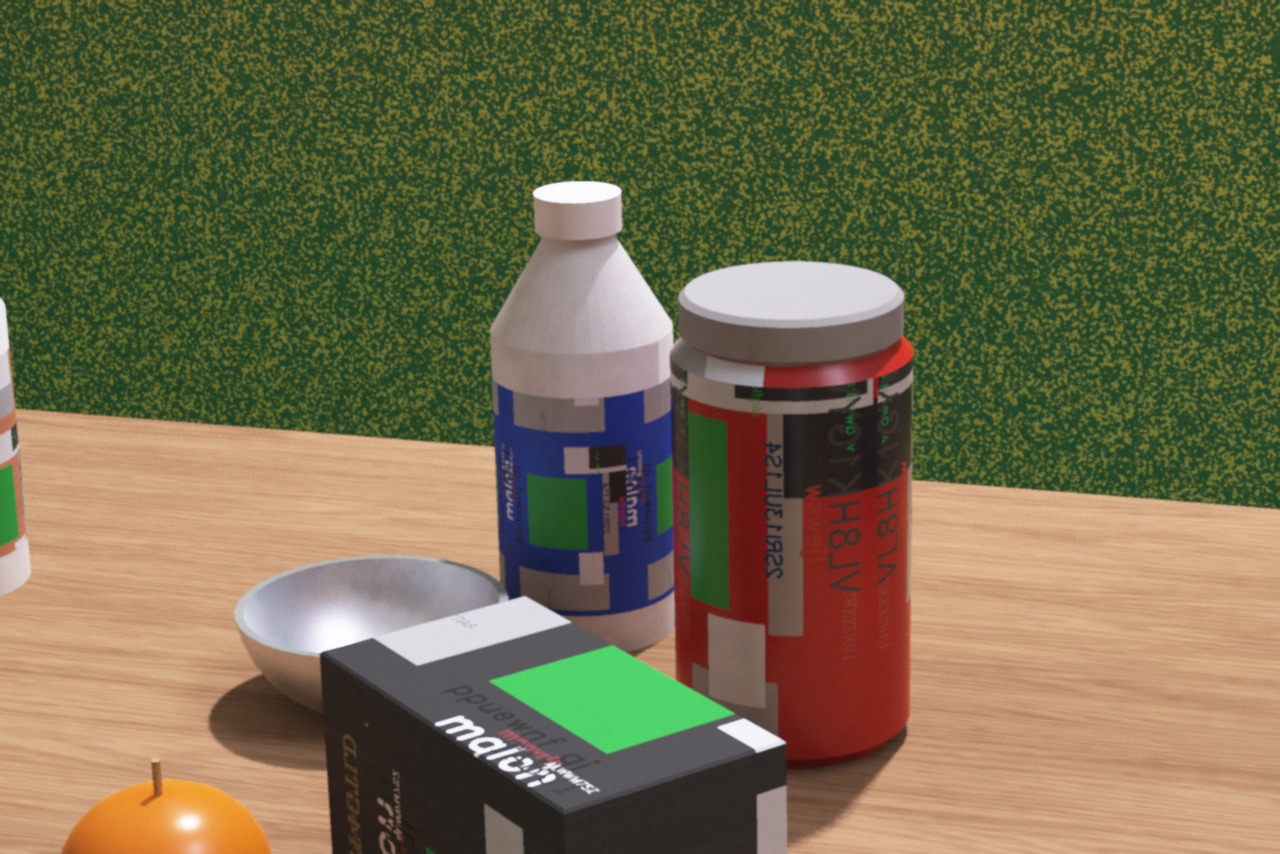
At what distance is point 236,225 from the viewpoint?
57.69 inches

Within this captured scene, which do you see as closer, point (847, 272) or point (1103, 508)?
point (847, 272)

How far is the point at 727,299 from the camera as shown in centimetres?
87.0

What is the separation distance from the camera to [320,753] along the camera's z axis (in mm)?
915

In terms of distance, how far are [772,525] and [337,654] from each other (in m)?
0.151

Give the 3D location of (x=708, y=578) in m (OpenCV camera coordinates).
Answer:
(0.021, 0.047, 0.882)

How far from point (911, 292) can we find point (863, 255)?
0.029 meters

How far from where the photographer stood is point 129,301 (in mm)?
1498

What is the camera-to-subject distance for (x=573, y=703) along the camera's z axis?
2.470ft

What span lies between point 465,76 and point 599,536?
0.485m

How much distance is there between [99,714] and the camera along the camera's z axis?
948mm

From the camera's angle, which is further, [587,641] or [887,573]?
[887,573]

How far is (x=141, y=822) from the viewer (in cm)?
75.1

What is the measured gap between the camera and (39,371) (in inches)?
60.17

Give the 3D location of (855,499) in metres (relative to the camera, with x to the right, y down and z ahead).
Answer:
(0.066, 0.022, 0.866)

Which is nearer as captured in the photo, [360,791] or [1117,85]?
[360,791]

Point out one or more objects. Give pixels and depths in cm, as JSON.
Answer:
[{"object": "bottle", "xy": [585, 426], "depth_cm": 95.9}]

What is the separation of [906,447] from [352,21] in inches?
24.16
